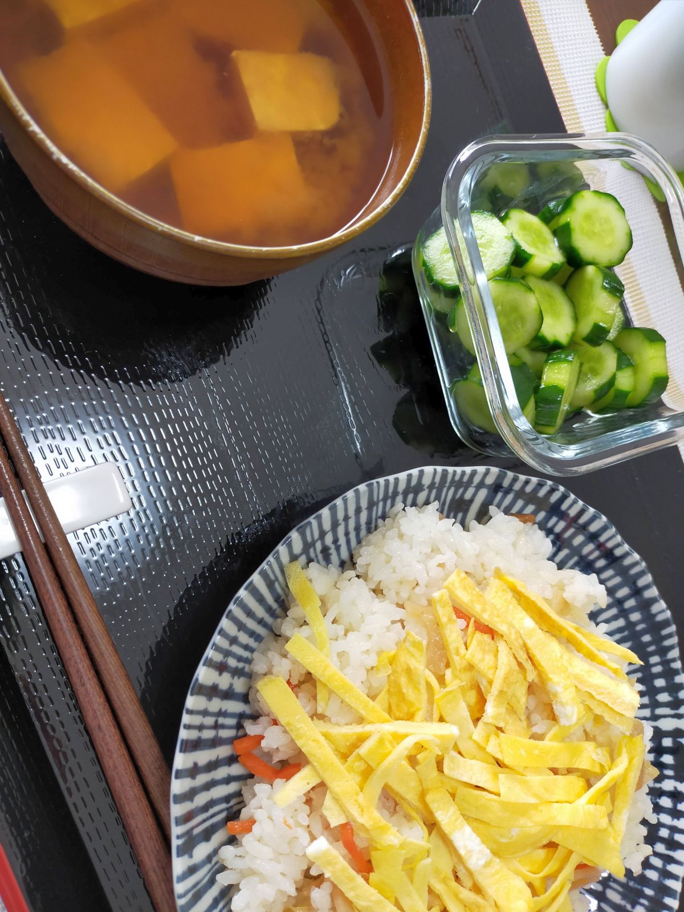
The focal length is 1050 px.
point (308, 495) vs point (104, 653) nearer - point (104, 653)
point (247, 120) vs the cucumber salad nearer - point (247, 120)
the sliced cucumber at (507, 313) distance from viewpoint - 11.2 in
